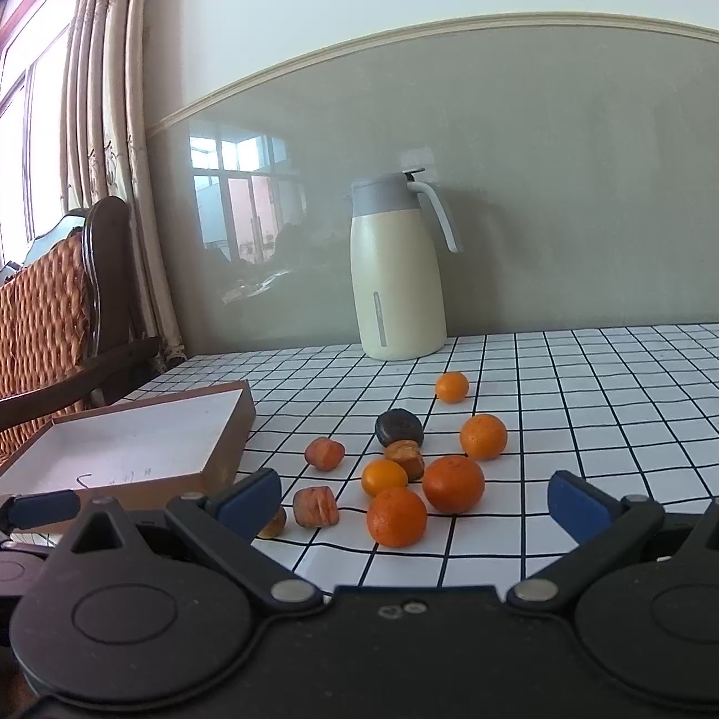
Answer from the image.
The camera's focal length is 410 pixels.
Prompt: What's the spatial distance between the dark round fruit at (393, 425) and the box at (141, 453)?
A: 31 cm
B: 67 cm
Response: A

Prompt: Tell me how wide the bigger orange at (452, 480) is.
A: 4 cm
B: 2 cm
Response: A

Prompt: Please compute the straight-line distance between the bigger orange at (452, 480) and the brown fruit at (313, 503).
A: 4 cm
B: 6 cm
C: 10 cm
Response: C

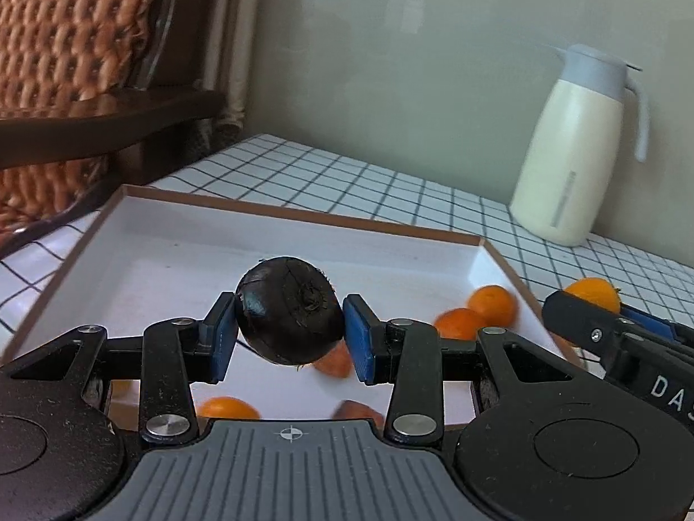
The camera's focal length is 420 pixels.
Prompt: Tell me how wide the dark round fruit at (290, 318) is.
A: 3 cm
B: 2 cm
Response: A

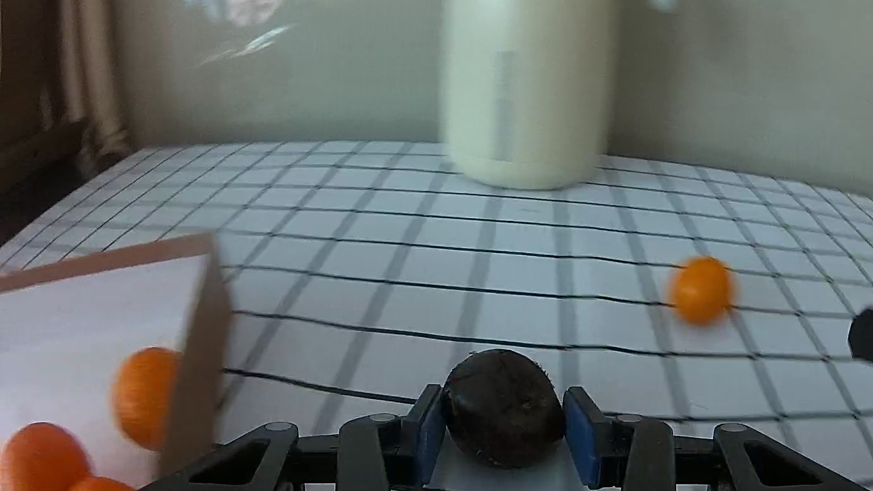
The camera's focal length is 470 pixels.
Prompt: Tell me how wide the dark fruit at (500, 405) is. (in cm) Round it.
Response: 3 cm

